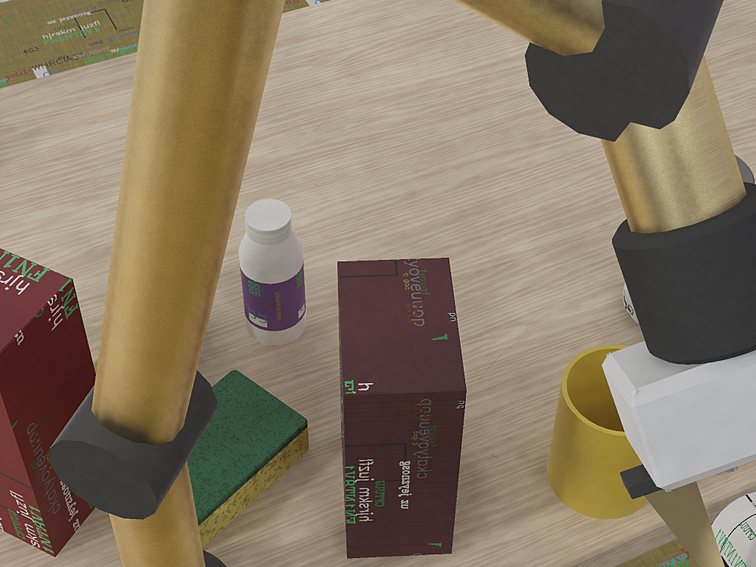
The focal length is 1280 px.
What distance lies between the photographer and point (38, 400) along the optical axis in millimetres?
691

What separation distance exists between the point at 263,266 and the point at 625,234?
410 mm

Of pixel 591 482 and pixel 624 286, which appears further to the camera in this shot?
pixel 624 286

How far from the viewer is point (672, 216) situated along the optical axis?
0.441 metres

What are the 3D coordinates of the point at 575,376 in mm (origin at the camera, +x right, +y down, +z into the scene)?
(121, 57, 782)

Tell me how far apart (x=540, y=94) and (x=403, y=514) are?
1.190 ft

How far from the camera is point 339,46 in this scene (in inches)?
44.46

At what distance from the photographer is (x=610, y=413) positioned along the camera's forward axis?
0.822m

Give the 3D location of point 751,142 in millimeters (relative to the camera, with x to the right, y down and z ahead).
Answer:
(305, -116, 1043)

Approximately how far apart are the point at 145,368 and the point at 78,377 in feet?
0.703

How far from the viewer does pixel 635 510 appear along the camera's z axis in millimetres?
796

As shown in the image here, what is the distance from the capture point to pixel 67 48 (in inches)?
101.07

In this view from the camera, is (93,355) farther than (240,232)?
No

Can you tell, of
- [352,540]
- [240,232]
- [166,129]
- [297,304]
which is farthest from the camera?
[240,232]

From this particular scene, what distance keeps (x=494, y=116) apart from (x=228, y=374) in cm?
36.3

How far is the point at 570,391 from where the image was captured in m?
0.789

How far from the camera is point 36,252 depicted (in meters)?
0.950
